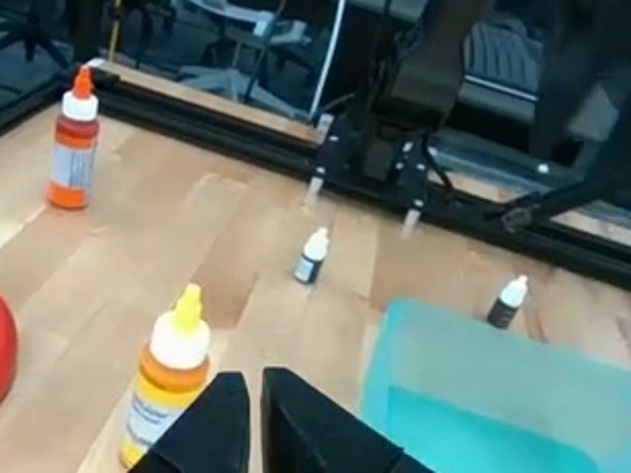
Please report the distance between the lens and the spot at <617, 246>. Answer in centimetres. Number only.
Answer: 79.1
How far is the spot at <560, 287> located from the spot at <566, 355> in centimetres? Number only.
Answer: 25.9
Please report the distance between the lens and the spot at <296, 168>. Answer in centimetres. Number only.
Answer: 74.2
